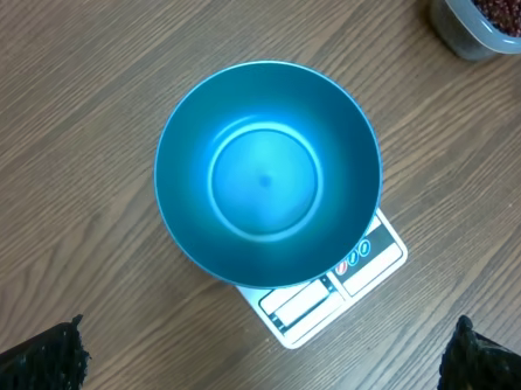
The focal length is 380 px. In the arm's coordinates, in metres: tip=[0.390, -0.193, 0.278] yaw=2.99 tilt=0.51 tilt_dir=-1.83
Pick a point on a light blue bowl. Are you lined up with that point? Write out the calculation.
Light blue bowl: at (270, 167)
Spot straight below the gripper: (252, 265)
Offset right in the image ≈ 0.015 m
Offset up in the image ≈ 0.084 m
Image right, in the arm's axes = (cos(yaw), sin(yaw)) = (cos(2.99), sin(2.99)) = (-0.989, 0.151)
Image up, in the arm's axes = (-sin(yaw), cos(yaw)) = (-0.151, -0.989)
Move = offset right * image right + offset up * image up = 0.015 * (-0.989, 0.151) + 0.084 * (-0.151, -0.989) = (-0.028, -0.081) m
New position = tip + move = (0.390, -0.193) + (-0.028, -0.081) = (0.362, -0.274) m
Length of the move = sqrt((-0.028)^2 + (-0.081)^2) = 0.086 m
Lined up (within 0.02 m)? 0.086 >= 0.02, so no
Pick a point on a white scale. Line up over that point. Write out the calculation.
White scale: at (298, 308)
Spot straight below the gripper: (252, 265)
Offset right in the image ≈ 0.045 m
Offset up in the image ≈ -0.047 m
Image right, in the arm's axes = (cos(yaw), sin(yaw)) = (cos(2.99), sin(2.99)) = (-0.989, 0.151)
Image up, in the arm's axes = (-sin(yaw), cos(yaw)) = (-0.151, -0.989)
Move = offset right * image right + offset up * image up = 0.045 * (-0.989, 0.151) + (-0.047) * (-0.151, -0.989) = (-0.037, 0.053) m
New position = tip + move = (0.390, -0.193) + (-0.037, 0.053) = (0.353, -0.140) m
Length of the move = sqrt((-0.037)^2 + 0.053^2) = 0.065 m
Lined up already (within 0.02 m)? 0.065 >= 0.02, so no
